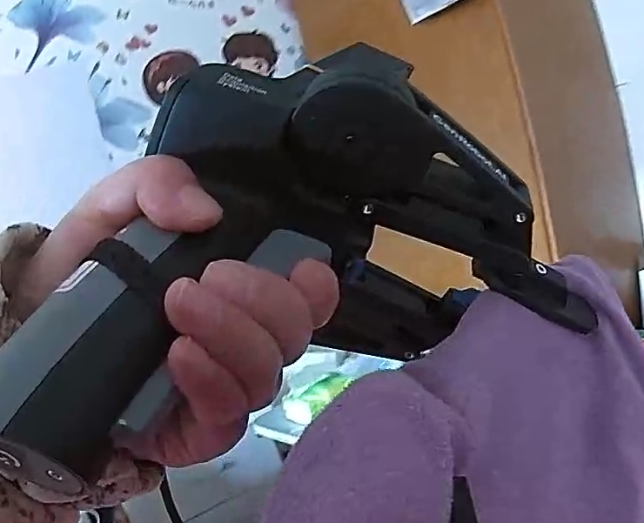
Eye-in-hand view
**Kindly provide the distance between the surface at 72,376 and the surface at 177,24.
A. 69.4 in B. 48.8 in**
A

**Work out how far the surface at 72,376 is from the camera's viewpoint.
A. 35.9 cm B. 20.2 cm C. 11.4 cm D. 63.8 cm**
C

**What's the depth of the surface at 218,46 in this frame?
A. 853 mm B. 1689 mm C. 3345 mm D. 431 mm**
B

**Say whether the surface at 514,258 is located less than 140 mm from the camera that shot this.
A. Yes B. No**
B

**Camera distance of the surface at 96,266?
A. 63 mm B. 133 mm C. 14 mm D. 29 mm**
B

